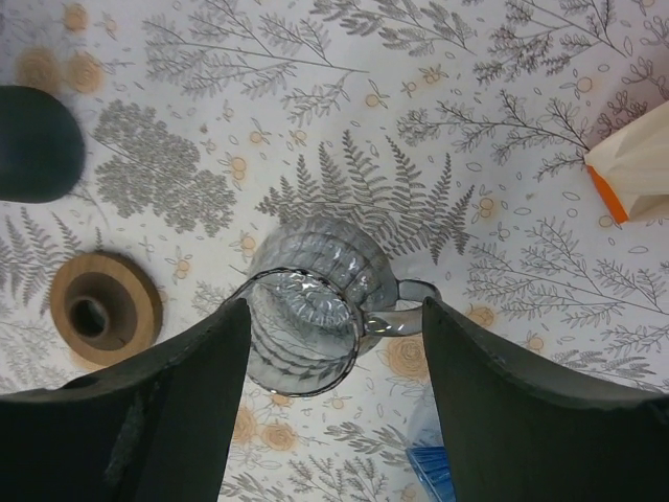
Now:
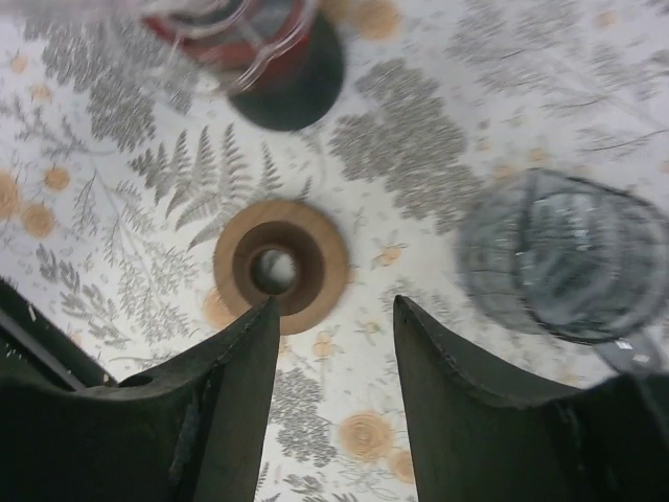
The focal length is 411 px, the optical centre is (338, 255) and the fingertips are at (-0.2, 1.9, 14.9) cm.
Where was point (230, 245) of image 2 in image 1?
[59, 305]
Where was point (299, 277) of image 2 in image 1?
[107, 315]
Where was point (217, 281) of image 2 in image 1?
[64, 338]
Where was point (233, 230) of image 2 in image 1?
[56, 293]
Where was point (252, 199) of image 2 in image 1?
[64, 261]
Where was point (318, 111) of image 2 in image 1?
[73, 172]
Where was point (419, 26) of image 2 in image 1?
[118, 65]
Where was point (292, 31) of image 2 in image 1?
out of view
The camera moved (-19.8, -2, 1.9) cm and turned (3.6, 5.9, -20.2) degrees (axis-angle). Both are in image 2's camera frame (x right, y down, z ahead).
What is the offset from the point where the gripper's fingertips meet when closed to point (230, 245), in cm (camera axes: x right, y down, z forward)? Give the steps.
In image 1: (59, 305)
Lens distortion: small
Without the rotation = (59, 305) rotated by (-3.6, -5.9, 20.2) degrees = (-13, 220)
Parallax in x = -13 - 230 = -243 px
Pixels from centre = -13 - 338 = -351 px
Depth = (focal length * move right - pixels from centre * move ahead) / parallax = (411 * (-19.8) - (-351) * 1.9) / (-243) = (-8137.8 - (-666.9)) / (-243) = -7470.9 / (-243) = 30.7 cm
Right of the camera = (x - centre x) * depth / focal length = (230 - 338) * 30.7 / 411 = -8.1 cm
Down from the camera = (y - centre y) * depth / focal length = (245 - 255) * 30.7 / 411 = -0.7 cm
Offset = (right, down, depth) - fingertips = (-8.1, -0.7, 30.7) - (-0.2, 1.9, 14.9) = (-7.9, -2.6, 15.8) cm
Between the fingers? no
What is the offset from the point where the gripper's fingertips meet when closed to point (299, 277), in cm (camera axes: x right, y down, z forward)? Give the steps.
In image 1: (107, 315)
Lens distortion: small
Without the rotation = (107, 315) rotated by (-3.6, -5.9, 20.2) degrees = (35, 248)
Parallax in x = 35 - 299 = -264 px
Pixels from centre = 35 - 338 = -303 px
Depth = (focal length * move right - pixels from centre * move ahead) / parallax = (411 * (-19.8) - (-303) * 1.9) / (-264) = (-8137.8 - (-575.7)) / (-264) = -7562.1 / (-264) = 28.6 cm
Right of the camera = (x - centre x) * depth / focal length = (299 - 338) * 28.6 / 411 = -2.7 cm
Down from the camera = (y - centre y) * depth / focal length = (277 - 255) * 28.6 / 411 = 1.5 cm
Offset = (right, down, depth) - fingertips = (-2.7, 1.5, 28.6) - (-0.2, 1.9, 14.9) = (-2.5, -0.4, 13.7) cm
Between the fingers? no
